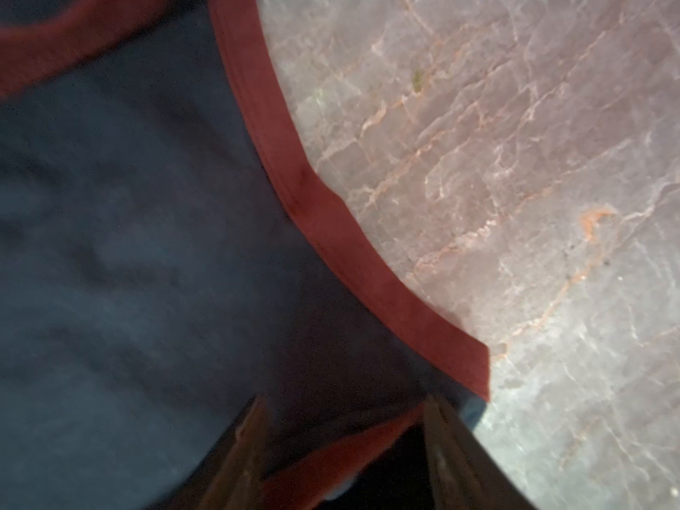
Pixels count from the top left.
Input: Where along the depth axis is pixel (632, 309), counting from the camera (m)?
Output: 0.14
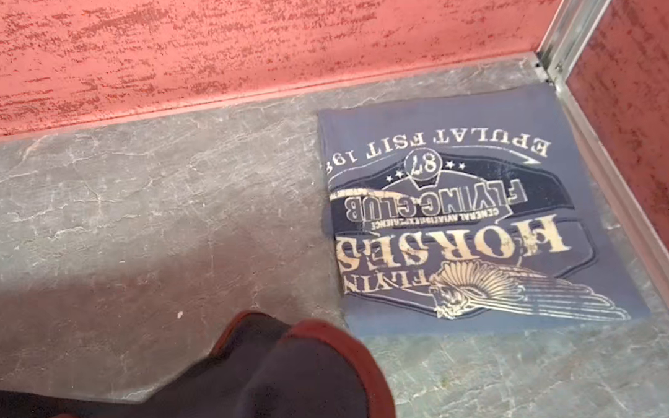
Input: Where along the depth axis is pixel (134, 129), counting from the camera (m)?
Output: 0.55
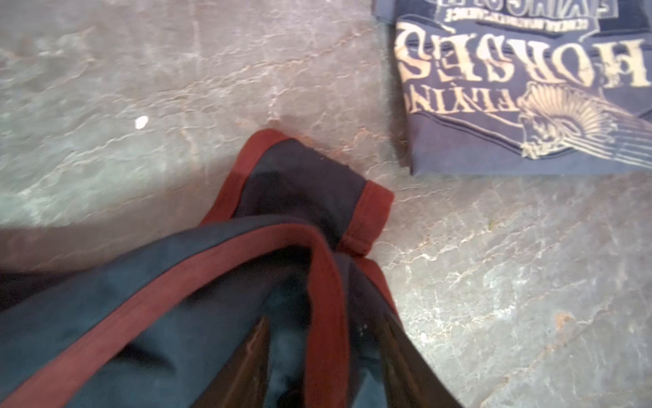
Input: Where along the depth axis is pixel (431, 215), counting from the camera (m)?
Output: 0.17
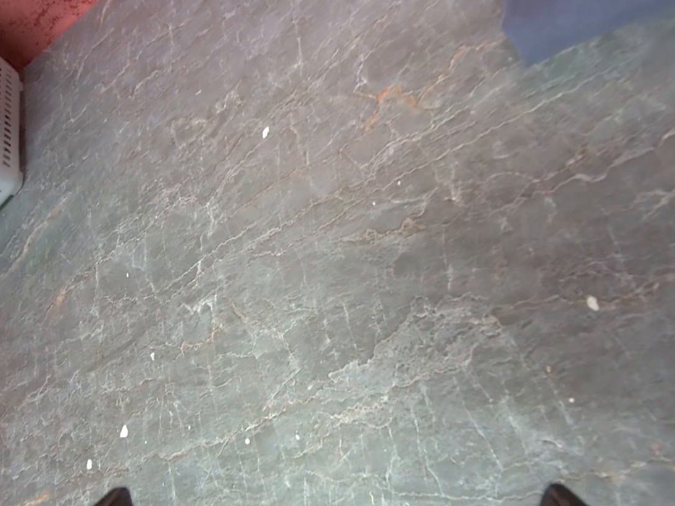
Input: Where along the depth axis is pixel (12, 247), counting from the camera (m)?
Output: 0.49
